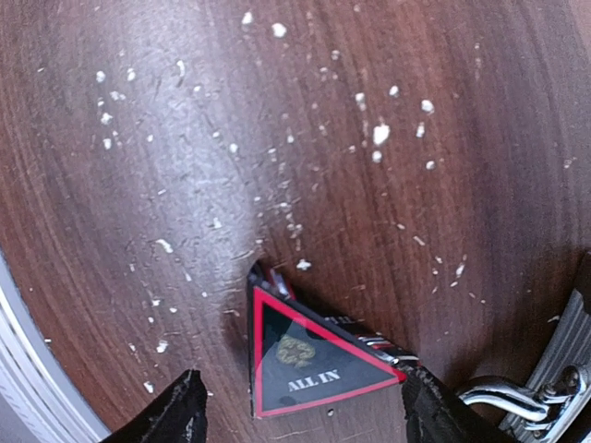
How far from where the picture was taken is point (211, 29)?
7.6 cm

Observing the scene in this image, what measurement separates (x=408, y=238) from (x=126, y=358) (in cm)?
12.9

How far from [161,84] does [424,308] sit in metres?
0.109

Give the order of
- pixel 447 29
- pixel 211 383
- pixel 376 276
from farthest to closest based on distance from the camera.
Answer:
1. pixel 211 383
2. pixel 376 276
3. pixel 447 29

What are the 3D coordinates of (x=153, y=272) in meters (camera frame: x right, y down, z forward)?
(-0.052, 0.019, 0.101)

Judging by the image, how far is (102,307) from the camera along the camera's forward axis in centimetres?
11.0

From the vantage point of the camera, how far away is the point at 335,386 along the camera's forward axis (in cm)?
9.9

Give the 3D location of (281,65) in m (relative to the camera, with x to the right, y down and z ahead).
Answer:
(-0.005, -0.042, 0.078)

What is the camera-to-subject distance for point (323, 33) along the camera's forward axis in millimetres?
74

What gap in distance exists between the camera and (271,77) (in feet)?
0.260

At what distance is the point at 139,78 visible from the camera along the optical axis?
0.082m

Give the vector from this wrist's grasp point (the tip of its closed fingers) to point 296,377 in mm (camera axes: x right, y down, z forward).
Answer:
(-3, 0, 6)

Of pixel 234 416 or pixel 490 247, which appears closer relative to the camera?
pixel 490 247

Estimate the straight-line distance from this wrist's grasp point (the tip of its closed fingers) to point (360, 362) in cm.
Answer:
2.0

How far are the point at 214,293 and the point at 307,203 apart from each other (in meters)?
0.045

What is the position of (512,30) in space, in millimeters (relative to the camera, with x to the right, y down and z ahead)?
(63, -56, 67)

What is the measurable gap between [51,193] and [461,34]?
0.502 feet

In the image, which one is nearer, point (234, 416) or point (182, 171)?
point (182, 171)

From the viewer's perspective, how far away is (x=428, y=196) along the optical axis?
85 mm

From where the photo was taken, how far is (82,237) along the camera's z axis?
101 millimetres

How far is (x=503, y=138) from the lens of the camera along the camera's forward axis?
77mm

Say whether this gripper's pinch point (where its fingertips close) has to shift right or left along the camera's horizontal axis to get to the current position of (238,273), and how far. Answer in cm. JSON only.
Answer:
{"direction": "left", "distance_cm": 2.1}

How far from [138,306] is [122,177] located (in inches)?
1.97

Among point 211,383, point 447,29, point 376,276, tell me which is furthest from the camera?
point 211,383

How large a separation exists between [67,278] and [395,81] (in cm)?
14.5

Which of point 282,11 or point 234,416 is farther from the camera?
point 234,416

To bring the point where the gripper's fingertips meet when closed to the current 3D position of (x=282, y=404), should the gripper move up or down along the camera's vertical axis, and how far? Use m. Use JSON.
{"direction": "down", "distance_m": 0.017}
